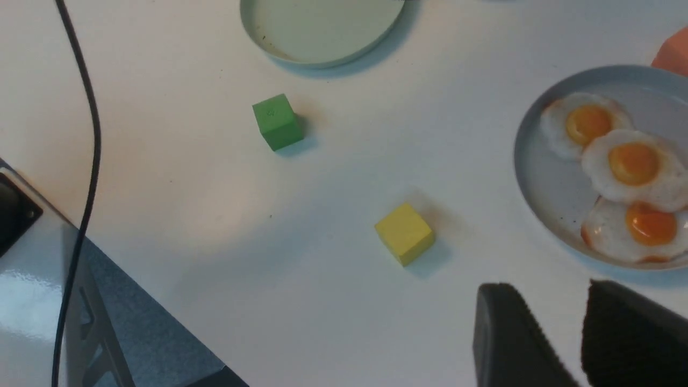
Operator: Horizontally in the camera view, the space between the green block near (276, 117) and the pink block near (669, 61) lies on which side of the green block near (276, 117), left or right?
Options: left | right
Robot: right
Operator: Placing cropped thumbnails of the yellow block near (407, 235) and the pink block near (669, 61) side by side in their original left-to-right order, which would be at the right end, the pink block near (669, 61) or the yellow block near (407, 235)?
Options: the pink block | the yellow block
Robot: the pink block
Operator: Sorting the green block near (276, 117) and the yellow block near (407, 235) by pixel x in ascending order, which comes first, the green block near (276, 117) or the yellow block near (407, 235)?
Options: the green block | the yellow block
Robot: the green block
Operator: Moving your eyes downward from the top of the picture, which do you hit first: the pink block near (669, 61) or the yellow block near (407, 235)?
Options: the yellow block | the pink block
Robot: the pink block
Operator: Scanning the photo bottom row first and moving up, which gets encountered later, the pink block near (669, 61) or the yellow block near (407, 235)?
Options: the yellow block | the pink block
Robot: the pink block
